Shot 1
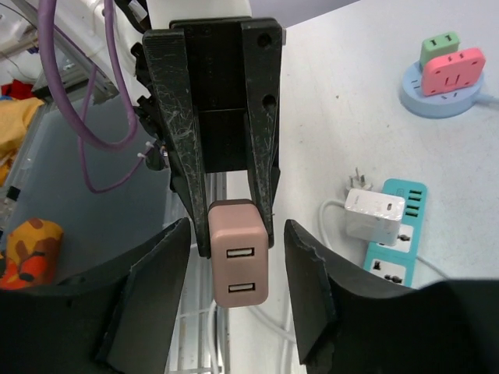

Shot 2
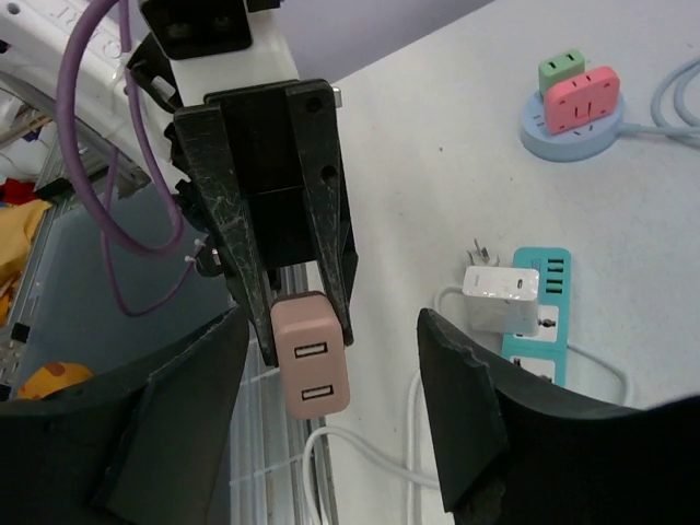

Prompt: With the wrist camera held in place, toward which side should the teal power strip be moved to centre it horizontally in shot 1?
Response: left

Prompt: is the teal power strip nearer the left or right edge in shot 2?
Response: right

